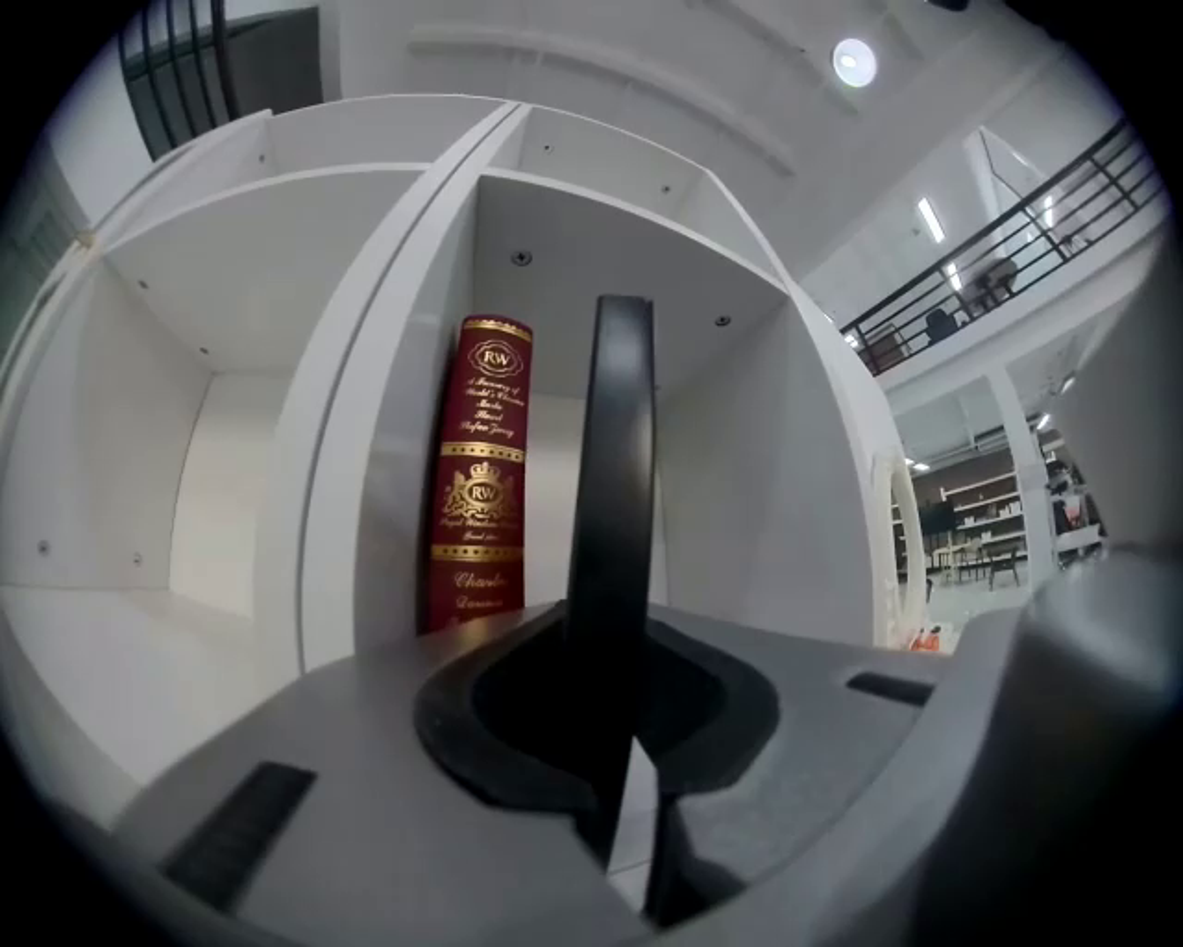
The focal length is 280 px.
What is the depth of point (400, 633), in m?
0.092
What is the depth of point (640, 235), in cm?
15.6
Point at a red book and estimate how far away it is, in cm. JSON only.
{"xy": [481, 472], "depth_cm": 12.5}
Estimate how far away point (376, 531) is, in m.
0.069
